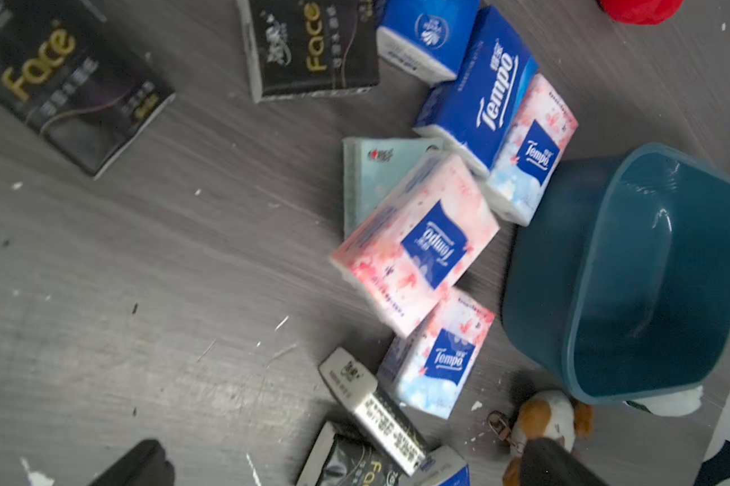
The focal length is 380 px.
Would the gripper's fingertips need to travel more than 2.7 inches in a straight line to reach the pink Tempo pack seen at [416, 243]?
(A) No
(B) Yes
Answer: B
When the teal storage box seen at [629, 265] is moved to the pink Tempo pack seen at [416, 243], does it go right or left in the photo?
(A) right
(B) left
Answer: B
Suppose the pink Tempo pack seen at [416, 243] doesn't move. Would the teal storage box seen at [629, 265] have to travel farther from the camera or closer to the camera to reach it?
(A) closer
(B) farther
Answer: A
